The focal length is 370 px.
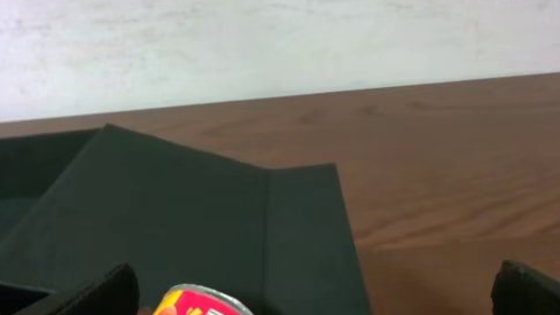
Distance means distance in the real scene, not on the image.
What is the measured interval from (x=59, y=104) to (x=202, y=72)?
25.4 cm

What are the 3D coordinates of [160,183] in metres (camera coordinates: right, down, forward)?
(-0.107, 0.024, 0.346)

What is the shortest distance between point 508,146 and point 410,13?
254mm

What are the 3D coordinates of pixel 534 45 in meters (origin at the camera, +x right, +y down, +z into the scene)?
(0.409, -0.181, 0.562)

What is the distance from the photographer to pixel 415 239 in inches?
12.41

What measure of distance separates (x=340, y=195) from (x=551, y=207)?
197mm

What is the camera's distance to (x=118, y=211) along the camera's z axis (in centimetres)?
30.4

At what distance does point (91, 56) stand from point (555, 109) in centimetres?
68.9

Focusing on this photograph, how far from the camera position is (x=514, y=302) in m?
0.082

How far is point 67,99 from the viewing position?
2.116 feet

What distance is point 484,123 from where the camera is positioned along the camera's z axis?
0.466 meters

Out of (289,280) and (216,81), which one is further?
(216,81)

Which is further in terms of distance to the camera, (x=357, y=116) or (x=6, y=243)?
(x=357, y=116)

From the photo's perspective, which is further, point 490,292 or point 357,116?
point 357,116

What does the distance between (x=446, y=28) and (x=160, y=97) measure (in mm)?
475

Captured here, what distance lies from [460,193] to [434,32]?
31.3 centimetres

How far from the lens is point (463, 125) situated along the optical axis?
0.467 m

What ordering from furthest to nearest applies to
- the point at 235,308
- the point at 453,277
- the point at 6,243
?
the point at 453,277, the point at 6,243, the point at 235,308

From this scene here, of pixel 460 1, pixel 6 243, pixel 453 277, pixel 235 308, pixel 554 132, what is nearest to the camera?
pixel 235 308

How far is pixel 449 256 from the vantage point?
0.296 m

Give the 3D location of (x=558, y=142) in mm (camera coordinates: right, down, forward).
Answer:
(326, -17, 408)

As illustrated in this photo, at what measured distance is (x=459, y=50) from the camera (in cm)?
57.2

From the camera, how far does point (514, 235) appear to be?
303 millimetres
